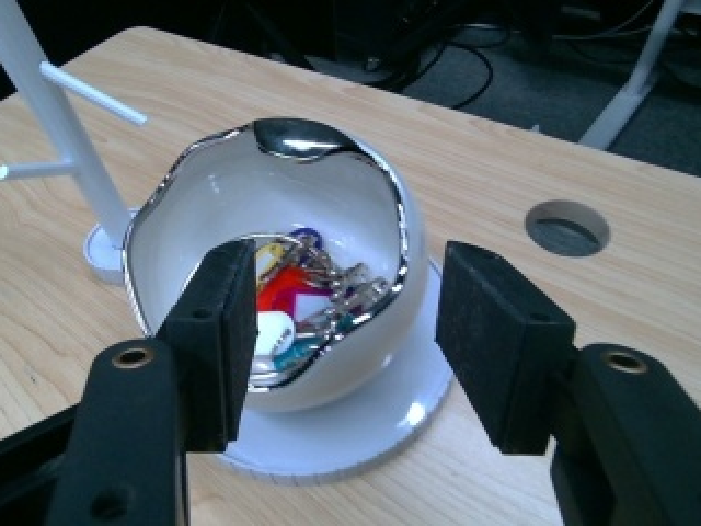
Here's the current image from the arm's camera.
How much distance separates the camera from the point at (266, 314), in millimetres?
Maybe 234 mm.
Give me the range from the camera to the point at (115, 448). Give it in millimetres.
I'd say 52 mm.
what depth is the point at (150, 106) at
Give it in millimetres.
I'd estimate 445 mm.
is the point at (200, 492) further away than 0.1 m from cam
yes
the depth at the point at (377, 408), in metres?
0.228 m.
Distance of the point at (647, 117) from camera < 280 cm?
yes
